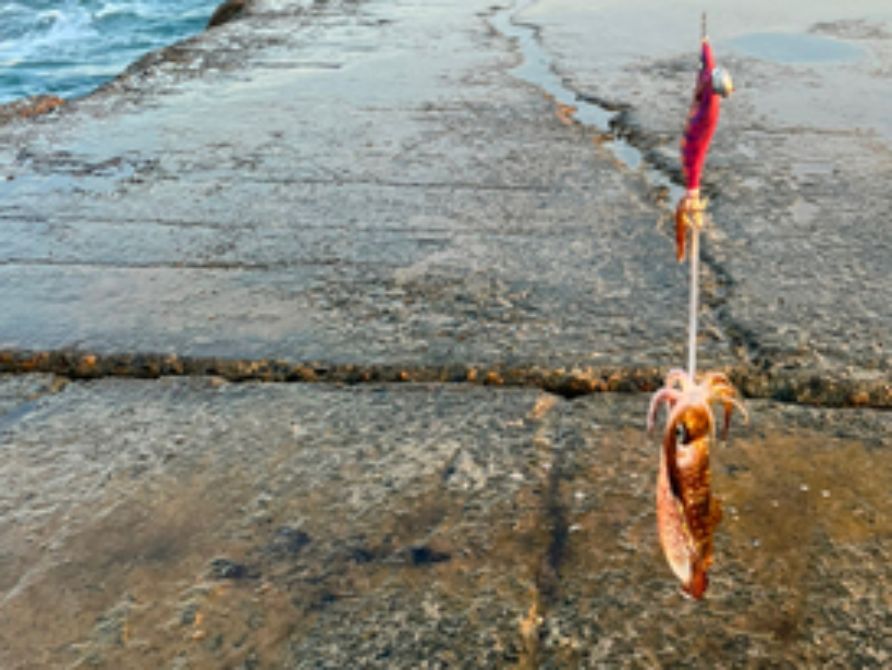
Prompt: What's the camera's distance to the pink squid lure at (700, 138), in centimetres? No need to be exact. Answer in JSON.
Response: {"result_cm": 67}

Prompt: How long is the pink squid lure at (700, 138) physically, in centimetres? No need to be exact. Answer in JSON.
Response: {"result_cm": 10}

